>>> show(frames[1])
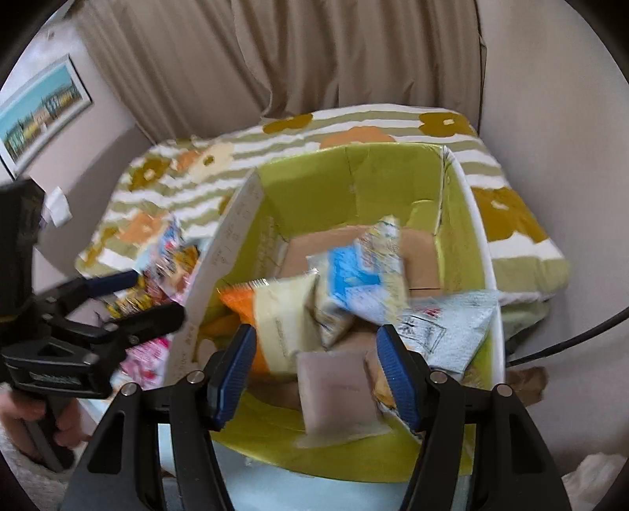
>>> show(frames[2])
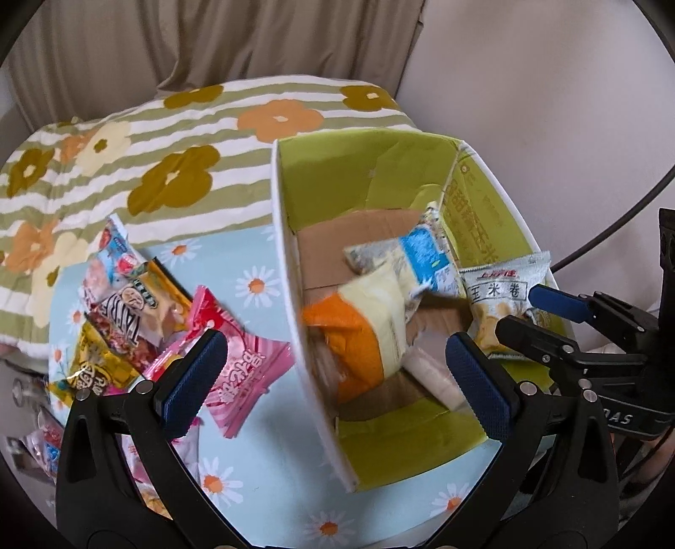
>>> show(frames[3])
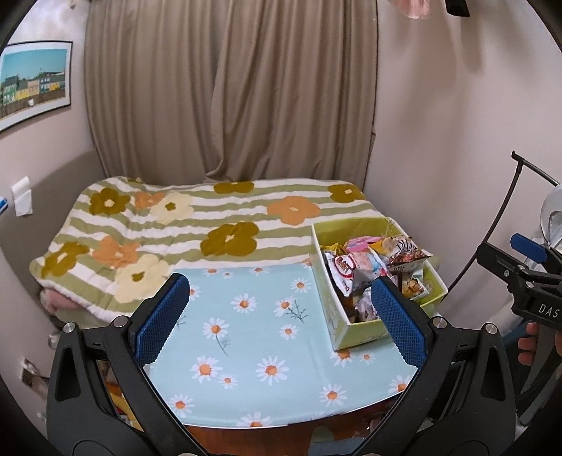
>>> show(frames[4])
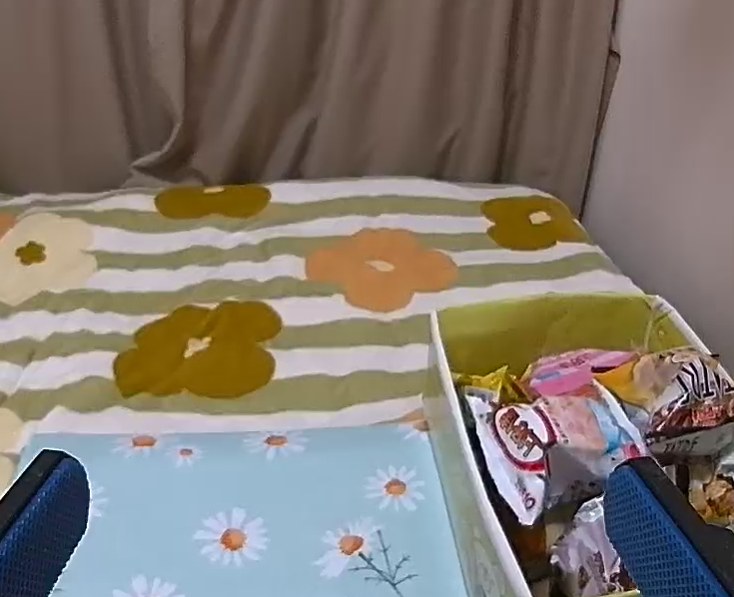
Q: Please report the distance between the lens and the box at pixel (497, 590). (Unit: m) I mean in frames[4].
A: 0.358
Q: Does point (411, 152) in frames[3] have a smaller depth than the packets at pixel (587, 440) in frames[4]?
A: No.
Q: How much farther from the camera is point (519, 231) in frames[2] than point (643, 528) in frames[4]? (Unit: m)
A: 0.141
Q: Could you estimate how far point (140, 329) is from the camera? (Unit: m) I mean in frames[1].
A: 0.094
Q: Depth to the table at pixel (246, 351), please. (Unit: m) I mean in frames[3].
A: 0.377
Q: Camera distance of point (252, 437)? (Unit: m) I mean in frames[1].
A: 0.145
